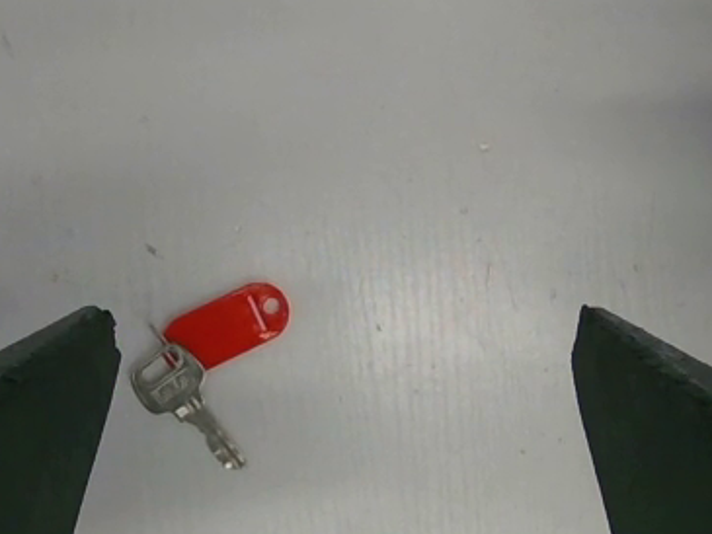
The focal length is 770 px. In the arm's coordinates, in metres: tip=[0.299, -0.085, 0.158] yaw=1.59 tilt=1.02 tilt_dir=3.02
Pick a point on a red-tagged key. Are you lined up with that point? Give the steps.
Red-tagged key: pixel (242, 318)
Where the gripper would land if it went straight down: (271, 323)
Gap right in the image ≈ -0.011 m
Gap up in the image ≈ 0.001 m
Image right, in the arm's axes = (cos(yaw), sin(yaw)) = (cos(1.59), sin(1.59)) = (-0.019, 1.000)
Image up, in the arm's axes = (-sin(yaw), cos(yaw)) = (-1.000, -0.019)
Move = gap right * image right + gap up * image up = -0.011 * (-0.019, 1.000) + 0.001 * (-1.000, -0.019) = (-0.001, -0.011) m
Target = tip + move = (0.299, -0.085) + (-0.001, -0.011) = (0.298, -0.096) m
Distance to move = sqrt((-0.001)^2 + (-0.011)^2) = 0.011 m
Lined up (within 0.02 m)? 0.011 < 0.02, so yes
